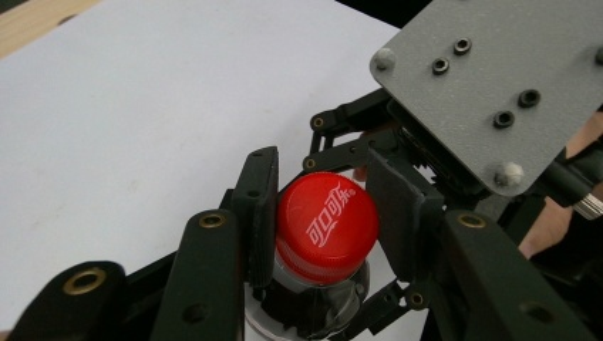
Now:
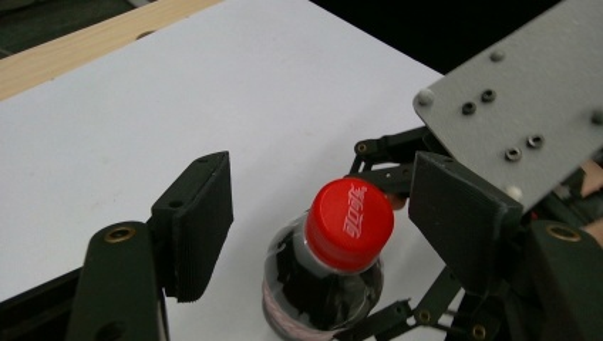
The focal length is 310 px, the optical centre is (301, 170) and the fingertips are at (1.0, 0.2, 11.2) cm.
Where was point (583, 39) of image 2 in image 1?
out of view
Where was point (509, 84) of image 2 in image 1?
[486, 28]
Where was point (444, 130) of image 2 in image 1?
[413, 98]
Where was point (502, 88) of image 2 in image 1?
[478, 34]
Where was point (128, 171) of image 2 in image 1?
[71, 180]
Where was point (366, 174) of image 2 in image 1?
[328, 152]
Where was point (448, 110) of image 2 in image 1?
[415, 71]
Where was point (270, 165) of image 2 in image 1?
[231, 151]
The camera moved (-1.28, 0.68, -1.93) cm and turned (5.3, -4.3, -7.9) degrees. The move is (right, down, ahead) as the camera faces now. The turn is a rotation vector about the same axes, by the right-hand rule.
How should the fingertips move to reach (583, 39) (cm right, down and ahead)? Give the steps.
Same point in image 1: out of view, so can't triangulate
Depth by eye ≈ 10.2 cm
Right of the camera ≈ 9.4 cm
Down from the camera ≈ -4.4 cm
From the fingertips = (right, down, depth) - fingertips = (9.4, -4.4, 10.2) - (1.0, 0.2, 11.2) = (8.4, -4.6, -1.0) cm
If I closed now, would that point be between the fingertips? no
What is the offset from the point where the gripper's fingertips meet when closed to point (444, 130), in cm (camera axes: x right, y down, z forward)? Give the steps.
Same point in image 1: (413, 98)
Lens distortion: small
With the camera's turn undone = (413, 98) rotated by (-5.3, 4.3, 7.9) degrees = (445, 144)
Disparity in y = 144 - 130 = 14 px
Pixels from centre = 144 - 170 = -26 px
Depth = (focal length * move down - pixels from centre * move ahead) / disparity = (310 * 0.68 - (-26) * (-1.93)) / 14 = (210.8 - 50.18) / 14 = 160.62 / 14 = 11.5 cm
Right of the camera = (x - centre x) * depth / focal length = (444 - 301) * 11.5 / 310 = 5.3 cm
Down from the camera = (y - centre y) * depth / focal length = (130 - 170) * 11.5 / 310 = -1.5 cm
From the fingertips = (right, down, depth) - fingertips = (5.3, -1.5, 11.5) - (1.0, 0.2, 11.2) = (4.3, -1.7, 0.3) cm
If I closed now, would that point be between the fingertips? maybe
